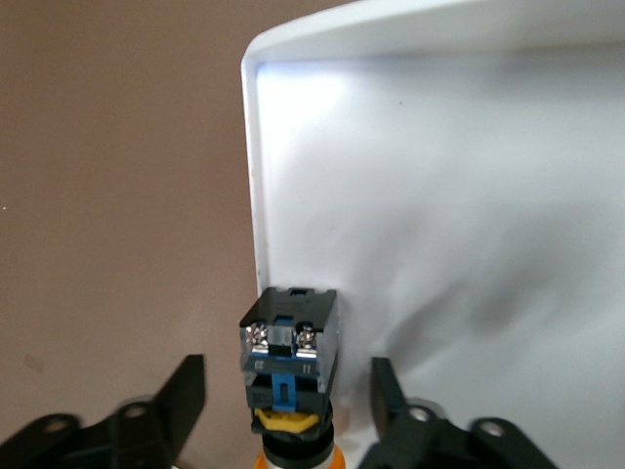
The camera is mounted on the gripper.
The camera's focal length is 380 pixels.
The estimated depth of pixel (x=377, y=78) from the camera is 7.0 in.
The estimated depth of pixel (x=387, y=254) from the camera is 7.8 in.
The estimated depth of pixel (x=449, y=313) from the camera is 8.0 in.
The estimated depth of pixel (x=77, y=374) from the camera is 19.7 in.
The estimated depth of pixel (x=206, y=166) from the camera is 14.9 in.
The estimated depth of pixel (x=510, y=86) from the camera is 6.8 in.
